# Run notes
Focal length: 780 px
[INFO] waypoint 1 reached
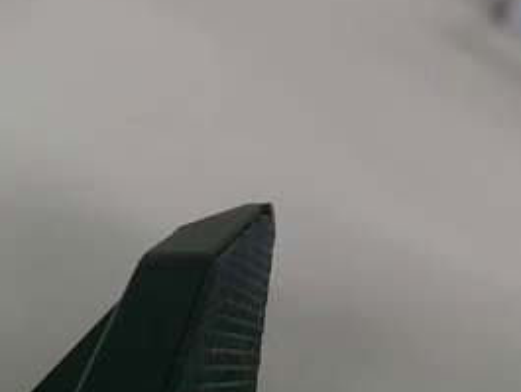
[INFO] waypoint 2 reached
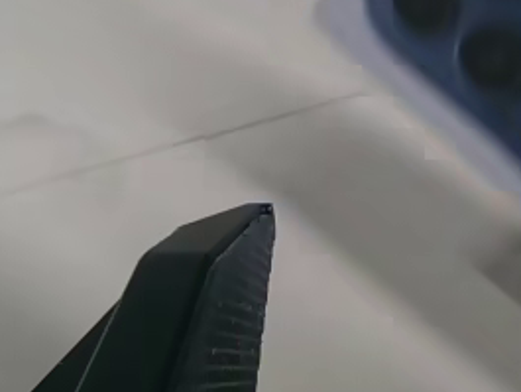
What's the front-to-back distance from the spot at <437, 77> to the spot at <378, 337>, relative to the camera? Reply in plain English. The front-to-back separation from the spot at <437, 77> back to the spot at <378, 337> is 4 cm.
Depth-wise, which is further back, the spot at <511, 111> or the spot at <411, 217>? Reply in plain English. Comparing how far the spot at <511, 111> and the spot at <411, 217> are from the camera, the farther is the spot at <411, 217>.
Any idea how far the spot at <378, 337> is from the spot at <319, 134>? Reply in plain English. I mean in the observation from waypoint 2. In the real scene, the spot at <378, 337> and the spot at <319, 134> are separated by 10 cm, point to point.
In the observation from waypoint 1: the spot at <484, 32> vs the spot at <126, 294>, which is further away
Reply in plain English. From the camera's viewpoint, the farther of the spot at <484, 32> and the spot at <126, 294> is the spot at <484, 32>.
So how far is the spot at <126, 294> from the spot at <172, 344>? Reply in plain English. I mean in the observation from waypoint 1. The distance separating the spot at <126, 294> and the spot at <172, 344> is roughly 1 cm.
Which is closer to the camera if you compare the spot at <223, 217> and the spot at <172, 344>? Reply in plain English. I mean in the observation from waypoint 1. For the spot at <223, 217> versus the spot at <172, 344>, closer to the camera is the spot at <172, 344>.
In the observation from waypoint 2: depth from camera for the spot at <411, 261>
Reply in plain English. The distance between the lens and the spot at <411, 261> is 26 cm.
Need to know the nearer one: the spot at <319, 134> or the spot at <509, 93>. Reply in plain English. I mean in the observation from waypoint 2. Of the spot at <319, 134> and the spot at <509, 93>, the shallower in depth is the spot at <509, 93>.
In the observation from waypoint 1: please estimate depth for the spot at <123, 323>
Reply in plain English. By my estimate, the spot at <123, 323> is 7 cm from the camera.
